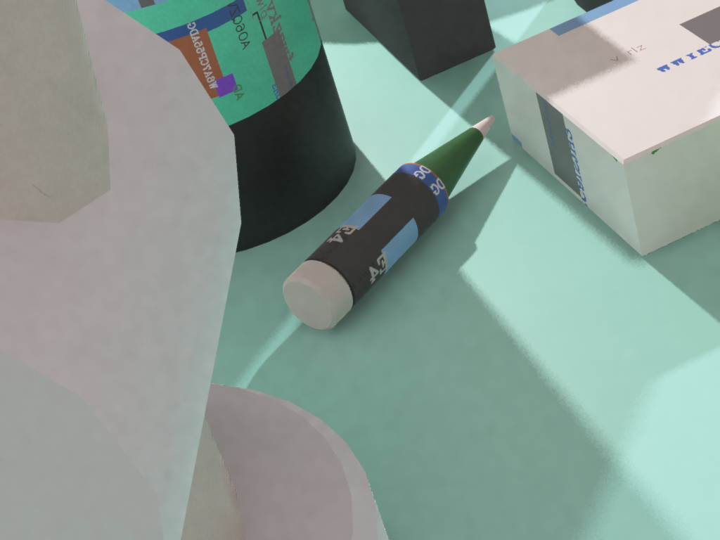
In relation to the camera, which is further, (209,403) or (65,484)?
(209,403)

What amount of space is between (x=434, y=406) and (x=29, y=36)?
0.183m

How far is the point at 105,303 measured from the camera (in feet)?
0.872

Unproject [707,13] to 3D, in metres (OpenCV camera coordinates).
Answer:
(0.096, -0.071, 0.470)

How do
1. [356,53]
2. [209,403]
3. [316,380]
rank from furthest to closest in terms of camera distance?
[356,53]
[316,380]
[209,403]

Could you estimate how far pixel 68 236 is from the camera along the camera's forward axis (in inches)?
10.67

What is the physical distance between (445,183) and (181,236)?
181 mm

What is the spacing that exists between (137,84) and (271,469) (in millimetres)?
89

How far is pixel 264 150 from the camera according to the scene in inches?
18.80

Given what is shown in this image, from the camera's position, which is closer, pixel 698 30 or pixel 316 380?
pixel 316 380

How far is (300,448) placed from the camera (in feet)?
1.177

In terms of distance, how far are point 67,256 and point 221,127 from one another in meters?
0.077

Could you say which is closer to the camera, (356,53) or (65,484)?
(65,484)

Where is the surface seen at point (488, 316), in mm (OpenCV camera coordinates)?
(33, 12, 437)

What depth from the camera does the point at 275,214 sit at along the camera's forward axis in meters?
0.488

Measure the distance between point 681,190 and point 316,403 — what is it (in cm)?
10.7

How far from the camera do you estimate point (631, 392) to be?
399 mm

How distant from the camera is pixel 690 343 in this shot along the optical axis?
40.7 cm

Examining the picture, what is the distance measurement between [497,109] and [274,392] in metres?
0.132

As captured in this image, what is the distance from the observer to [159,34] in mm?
451

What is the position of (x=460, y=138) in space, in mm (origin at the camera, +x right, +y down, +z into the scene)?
(29, -38, 485)

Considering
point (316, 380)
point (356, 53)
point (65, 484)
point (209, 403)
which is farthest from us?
point (356, 53)

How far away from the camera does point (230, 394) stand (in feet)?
1.247
